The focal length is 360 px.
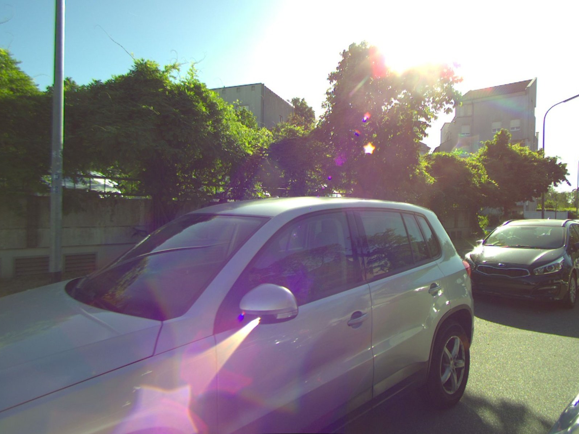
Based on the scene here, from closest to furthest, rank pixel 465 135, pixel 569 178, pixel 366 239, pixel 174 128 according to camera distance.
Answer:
pixel 366 239
pixel 174 128
pixel 569 178
pixel 465 135

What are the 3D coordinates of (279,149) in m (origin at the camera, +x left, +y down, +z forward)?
(0.30, -2.04, 11.29)

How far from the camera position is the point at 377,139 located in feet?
41.3

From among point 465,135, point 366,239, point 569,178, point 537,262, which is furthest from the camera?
point 465,135

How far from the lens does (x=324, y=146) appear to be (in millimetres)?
11133

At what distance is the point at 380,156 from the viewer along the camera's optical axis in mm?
12283

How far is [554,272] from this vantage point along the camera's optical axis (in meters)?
5.69

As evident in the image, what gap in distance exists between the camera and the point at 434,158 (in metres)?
18.1

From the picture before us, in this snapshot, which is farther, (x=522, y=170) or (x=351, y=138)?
(x=522, y=170)

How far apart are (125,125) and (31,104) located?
148 cm

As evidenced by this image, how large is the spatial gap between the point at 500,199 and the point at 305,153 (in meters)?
15.2

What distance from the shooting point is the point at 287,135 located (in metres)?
11.4

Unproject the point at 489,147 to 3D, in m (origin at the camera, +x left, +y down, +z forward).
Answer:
(-12.94, -4.31, 22.67)

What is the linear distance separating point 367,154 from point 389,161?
169cm

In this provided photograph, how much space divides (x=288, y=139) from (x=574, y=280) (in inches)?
315

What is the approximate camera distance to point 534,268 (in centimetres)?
584

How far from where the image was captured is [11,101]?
6382 mm

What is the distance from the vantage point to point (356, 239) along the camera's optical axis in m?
4.19

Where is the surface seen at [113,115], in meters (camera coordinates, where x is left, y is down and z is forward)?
(3.37, -1.87, 6.99)

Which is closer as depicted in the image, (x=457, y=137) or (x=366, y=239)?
(x=366, y=239)

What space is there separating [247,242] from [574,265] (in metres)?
5.67

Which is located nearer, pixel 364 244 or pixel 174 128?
pixel 364 244

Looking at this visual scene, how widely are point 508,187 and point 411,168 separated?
1153 centimetres
